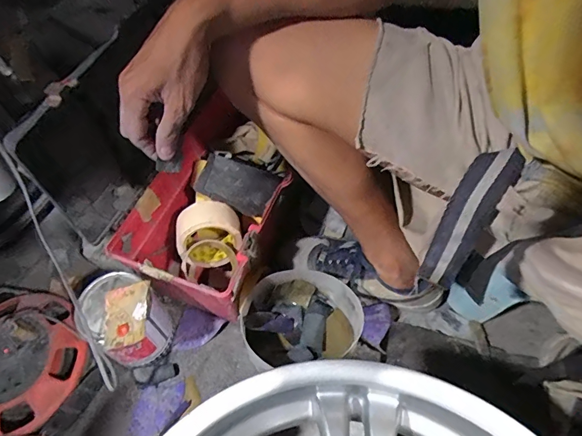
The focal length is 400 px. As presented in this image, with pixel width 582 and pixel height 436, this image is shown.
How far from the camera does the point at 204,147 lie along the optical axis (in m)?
0.716

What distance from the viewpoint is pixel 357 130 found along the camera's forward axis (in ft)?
1.409

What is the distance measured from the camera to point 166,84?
1.164 ft

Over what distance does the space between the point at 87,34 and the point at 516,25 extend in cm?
97.7

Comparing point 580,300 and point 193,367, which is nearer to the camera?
point 580,300

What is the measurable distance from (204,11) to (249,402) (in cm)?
36.4

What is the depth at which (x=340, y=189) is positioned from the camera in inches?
20.13

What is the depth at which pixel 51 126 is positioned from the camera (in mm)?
413

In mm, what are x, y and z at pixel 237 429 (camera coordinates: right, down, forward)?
(-55, 215, 405)

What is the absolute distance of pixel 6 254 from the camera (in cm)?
70.5

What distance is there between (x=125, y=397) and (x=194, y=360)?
0.112 m

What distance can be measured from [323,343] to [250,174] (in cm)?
28.9

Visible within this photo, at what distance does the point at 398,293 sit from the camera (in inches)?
23.34

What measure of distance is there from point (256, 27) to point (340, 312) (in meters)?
0.411

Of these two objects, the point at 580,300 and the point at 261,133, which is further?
the point at 261,133

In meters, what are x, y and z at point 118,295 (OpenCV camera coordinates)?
(-0.233, 0.105, 0.526)

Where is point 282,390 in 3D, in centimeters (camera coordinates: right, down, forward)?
(-0.9, 17.0, 39.7)

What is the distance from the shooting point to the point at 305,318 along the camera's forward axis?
617mm

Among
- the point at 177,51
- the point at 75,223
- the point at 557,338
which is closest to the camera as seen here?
the point at 177,51

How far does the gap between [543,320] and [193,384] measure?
528 mm

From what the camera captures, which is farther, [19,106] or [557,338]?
[557,338]

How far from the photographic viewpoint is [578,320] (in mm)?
379

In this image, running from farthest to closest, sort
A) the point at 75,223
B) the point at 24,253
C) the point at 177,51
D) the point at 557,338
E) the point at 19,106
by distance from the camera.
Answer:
the point at 24,253 → the point at 557,338 → the point at 75,223 → the point at 19,106 → the point at 177,51
